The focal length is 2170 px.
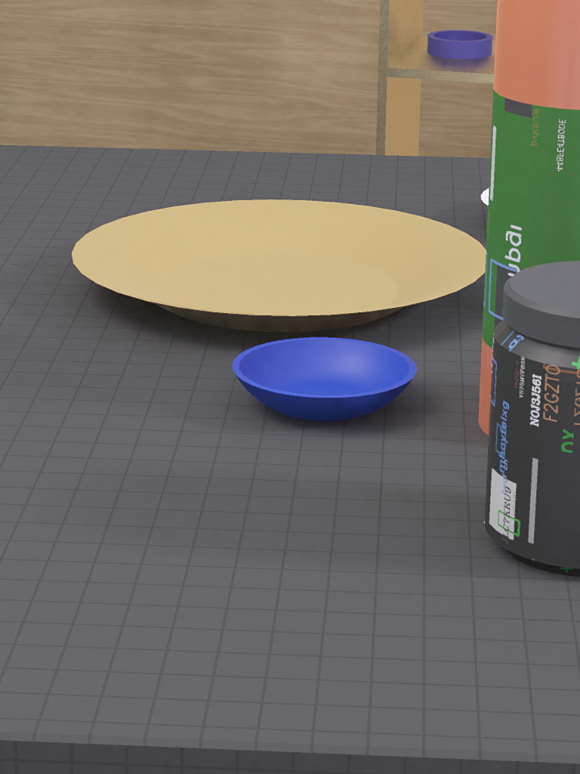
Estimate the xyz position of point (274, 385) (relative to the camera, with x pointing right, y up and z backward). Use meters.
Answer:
(-0.007, 0.001, -0.992)

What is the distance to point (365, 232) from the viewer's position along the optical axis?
120.9 cm

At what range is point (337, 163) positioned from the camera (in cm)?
141.8

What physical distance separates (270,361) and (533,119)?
184 millimetres

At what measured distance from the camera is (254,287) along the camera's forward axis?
1.140m

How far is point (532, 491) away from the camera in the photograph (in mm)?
802

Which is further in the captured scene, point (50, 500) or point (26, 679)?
point (50, 500)

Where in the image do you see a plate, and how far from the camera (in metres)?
(280, 262), 1.185 metres

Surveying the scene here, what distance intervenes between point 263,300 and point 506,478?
33.2 cm

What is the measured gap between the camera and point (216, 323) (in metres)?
1.084

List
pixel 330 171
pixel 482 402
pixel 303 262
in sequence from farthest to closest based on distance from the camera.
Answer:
pixel 330 171 > pixel 303 262 > pixel 482 402

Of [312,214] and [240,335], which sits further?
[312,214]

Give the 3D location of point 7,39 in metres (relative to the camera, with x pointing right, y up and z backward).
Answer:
(-0.505, 0.621, -3.880)

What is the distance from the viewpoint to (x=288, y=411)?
95.1cm

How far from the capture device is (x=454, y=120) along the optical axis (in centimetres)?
372.5

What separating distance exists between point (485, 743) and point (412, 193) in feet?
2.293

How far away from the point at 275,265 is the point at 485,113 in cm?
258.3

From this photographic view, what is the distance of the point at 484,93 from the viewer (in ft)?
12.130
